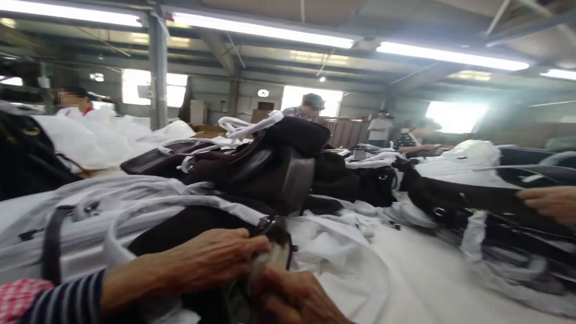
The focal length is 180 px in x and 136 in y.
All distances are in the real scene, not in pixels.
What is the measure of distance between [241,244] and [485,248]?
579 millimetres

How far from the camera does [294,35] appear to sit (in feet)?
3.93

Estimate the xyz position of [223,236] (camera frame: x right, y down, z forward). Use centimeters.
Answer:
(-8.6, 13.0, 25.5)

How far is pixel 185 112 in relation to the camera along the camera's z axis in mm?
6244

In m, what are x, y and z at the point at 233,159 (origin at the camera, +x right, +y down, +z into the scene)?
(-0.126, -0.008, 0.423)

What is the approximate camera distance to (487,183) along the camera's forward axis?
0.71 metres

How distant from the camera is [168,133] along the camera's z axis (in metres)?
1.14

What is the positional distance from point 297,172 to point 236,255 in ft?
0.93

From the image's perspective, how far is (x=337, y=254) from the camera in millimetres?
374

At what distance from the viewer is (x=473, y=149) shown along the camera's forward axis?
93.9 cm

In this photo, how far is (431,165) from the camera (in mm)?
960

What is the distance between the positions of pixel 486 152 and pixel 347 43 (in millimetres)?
1122

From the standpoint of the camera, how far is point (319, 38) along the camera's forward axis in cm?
114.8

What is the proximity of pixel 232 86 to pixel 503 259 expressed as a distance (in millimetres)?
6774

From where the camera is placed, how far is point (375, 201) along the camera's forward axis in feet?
2.32

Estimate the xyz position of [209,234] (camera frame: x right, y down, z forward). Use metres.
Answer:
(-0.107, 0.130, 0.261)

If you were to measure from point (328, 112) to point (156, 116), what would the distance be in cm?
625.1
